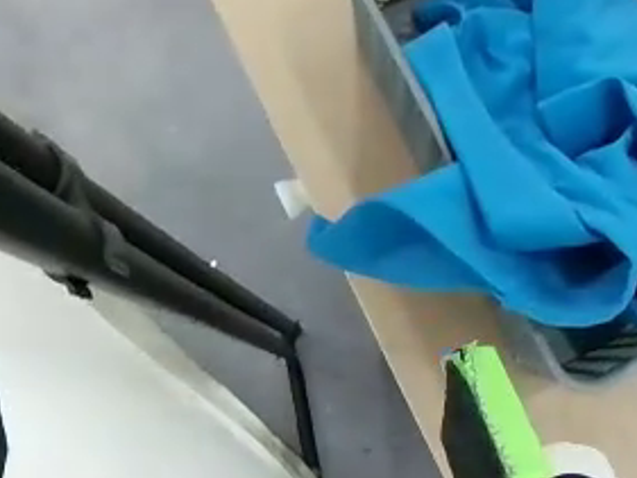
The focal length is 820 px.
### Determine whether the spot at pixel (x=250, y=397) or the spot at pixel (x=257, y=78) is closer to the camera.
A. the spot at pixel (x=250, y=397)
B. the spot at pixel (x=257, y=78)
B. the spot at pixel (x=257, y=78)

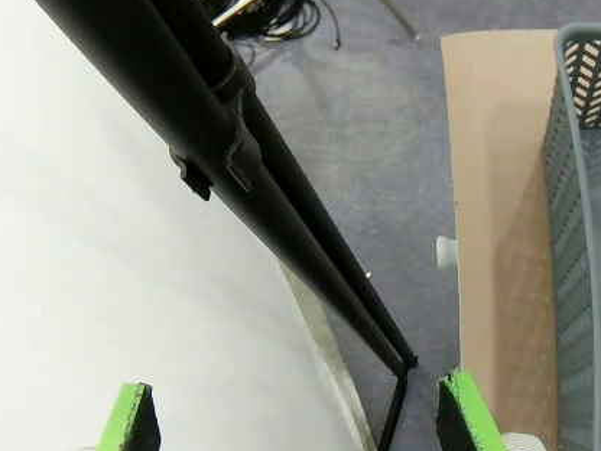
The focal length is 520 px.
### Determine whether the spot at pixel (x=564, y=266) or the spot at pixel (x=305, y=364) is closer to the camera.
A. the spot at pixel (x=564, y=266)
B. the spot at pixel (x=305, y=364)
A. the spot at pixel (x=564, y=266)

